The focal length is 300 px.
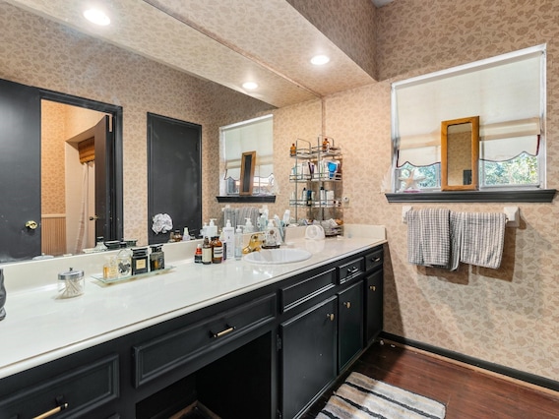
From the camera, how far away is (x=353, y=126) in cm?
261

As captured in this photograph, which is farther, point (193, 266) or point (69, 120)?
point (193, 266)

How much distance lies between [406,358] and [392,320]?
0.31m

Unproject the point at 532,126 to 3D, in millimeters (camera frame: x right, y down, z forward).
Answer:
(1603, -528, 1952)

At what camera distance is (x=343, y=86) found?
255 cm

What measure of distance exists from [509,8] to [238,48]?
1.77m

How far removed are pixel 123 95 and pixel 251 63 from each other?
97 centimetres

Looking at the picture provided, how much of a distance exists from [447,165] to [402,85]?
2.45ft

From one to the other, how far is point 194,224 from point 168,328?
744 mm

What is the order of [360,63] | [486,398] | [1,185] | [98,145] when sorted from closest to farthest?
[1,185] → [98,145] → [486,398] → [360,63]

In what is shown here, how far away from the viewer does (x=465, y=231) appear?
209 cm

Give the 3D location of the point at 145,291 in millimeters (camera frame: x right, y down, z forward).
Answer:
(-512, 312, 1107)

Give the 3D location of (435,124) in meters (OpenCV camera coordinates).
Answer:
(1.17, -0.64, 2.28)

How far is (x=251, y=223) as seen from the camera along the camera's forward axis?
2.01 metres

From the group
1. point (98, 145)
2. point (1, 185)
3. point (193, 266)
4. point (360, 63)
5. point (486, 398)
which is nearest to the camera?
point (1, 185)

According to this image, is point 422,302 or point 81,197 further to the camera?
point 422,302

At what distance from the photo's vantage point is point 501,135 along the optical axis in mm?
2047

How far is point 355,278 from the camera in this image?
6.71 ft

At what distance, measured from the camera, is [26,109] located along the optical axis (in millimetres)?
1064

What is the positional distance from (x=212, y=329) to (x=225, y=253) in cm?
66

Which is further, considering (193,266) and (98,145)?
(193,266)

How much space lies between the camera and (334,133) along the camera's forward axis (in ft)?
8.92

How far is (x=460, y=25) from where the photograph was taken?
2.15 meters
